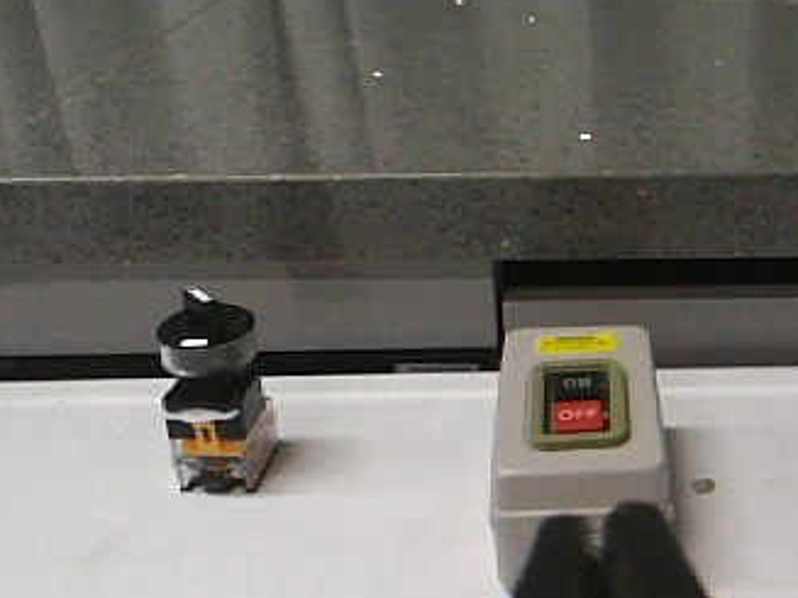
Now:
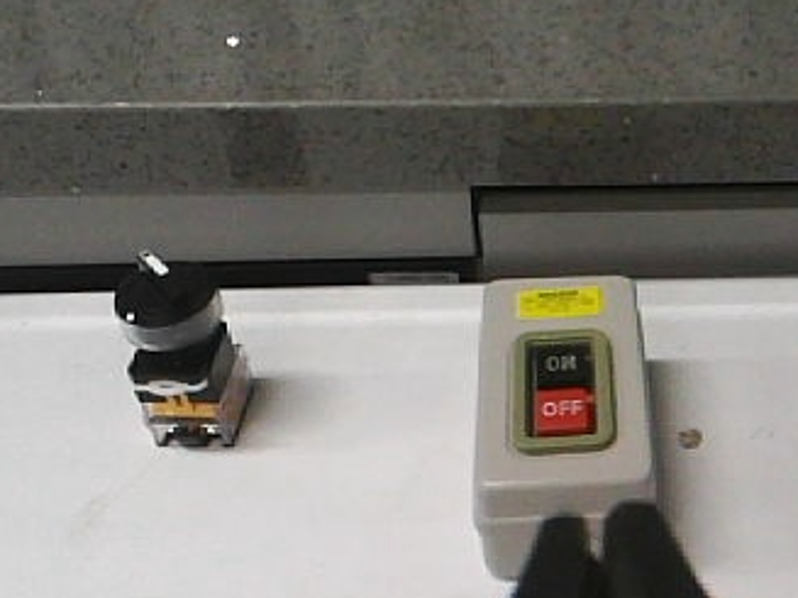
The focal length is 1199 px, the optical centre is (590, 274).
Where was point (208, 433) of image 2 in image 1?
[232, 477]
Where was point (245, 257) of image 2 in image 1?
[277, 347]
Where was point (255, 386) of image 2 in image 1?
[279, 446]
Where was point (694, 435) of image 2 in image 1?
[708, 483]
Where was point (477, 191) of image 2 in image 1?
[501, 271]
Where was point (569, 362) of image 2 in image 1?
[585, 382]
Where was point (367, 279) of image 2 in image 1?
[392, 368]
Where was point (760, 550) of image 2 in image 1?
[775, 574]
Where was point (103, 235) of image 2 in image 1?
[146, 323]
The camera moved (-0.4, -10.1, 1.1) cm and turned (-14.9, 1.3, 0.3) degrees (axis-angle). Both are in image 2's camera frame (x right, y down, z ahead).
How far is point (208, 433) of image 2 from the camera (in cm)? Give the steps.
Same point in image 1: (232, 477)
Lens distortion: small
Without the rotation = (232, 477) rotated by (14.9, -1.3, -0.3) degrees = (206, 165)
Disparity in y = 165 - 433 = -268 px
Pixels from centre = 165 - 274 = -109 px
Depth = (focal length * move down - pixels from centre * move ahead) / disparity = (1199 * (-10.1) - (-109) * 1.1) / (-268) = (-12109.9 - (-119.9)) / (-268) = -11990 / (-268) = 44.7 cm
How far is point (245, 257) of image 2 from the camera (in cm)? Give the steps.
Same point in image 1: (277, 347)
Lens distortion: small
Without the rotation = (277, 347) rotated by (14.9, -1.3, -0.3) degrees = (241, 33)
Disparity in y = 33 - 257 = -224 px
Pixels from centre = 33 - 274 = -241 px
Depth = (focal length * move down - pixels from centre * move ahead) / disparity = (1199 * (-10.1) - (-241) * 1.1) / (-224) = (-12109.9 - (-265.1)) / (-224) = -11844.8 / (-224) = 52.9 cm
